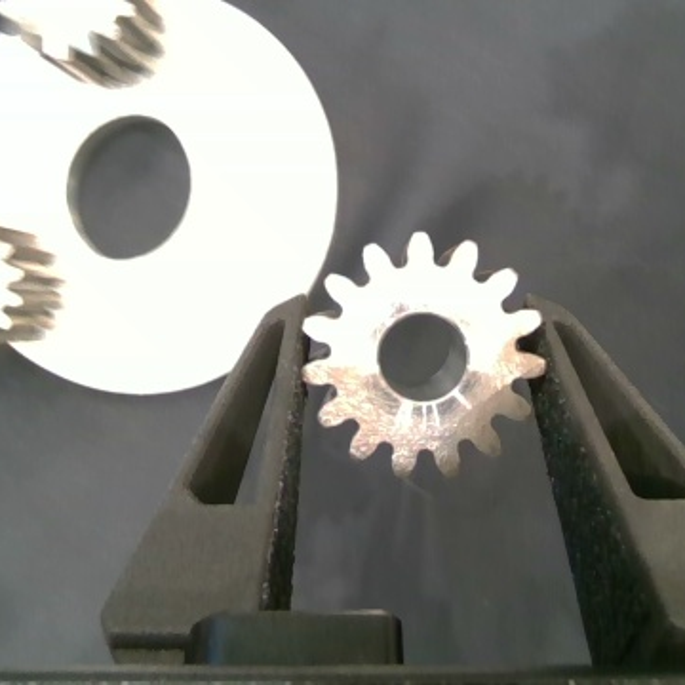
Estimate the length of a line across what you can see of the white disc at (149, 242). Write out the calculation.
Physical size: about 10.0 cm
Edges: (119, 90), (178, 389)
Size in pixels = sqrt((178 - 119)^2 + (389 - 90)^2) = 305 px
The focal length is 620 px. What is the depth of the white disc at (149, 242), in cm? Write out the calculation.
Distance = focal length * physical size / size in pixels = 620 * 10.0 / 305 = 20.3 cm
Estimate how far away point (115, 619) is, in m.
0.06
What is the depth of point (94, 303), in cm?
20.5
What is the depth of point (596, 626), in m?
0.08
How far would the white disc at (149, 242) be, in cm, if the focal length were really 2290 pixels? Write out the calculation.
Distance = focal length * physical size / size in pixels = 2290 * 10.0 / 305 = 75.1 cm
